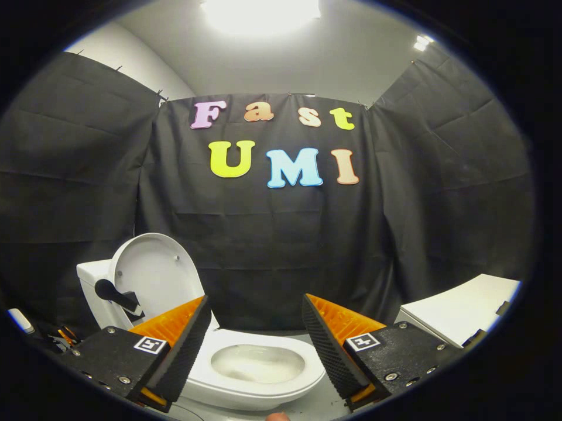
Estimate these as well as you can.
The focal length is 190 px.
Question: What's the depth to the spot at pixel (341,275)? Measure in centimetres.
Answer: 118.1 cm, roughly.

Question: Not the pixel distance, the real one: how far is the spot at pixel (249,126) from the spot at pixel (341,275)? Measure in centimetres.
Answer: I get 140.9 cm.

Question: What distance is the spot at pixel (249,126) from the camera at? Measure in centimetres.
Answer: Looks like 134.4 cm.

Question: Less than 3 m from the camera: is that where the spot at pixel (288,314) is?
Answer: Yes.

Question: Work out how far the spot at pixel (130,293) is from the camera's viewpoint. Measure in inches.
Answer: The spot at pixel (130,293) sits about 11.0 in away.

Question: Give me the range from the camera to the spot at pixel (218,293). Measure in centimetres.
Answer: About 104.3 cm.

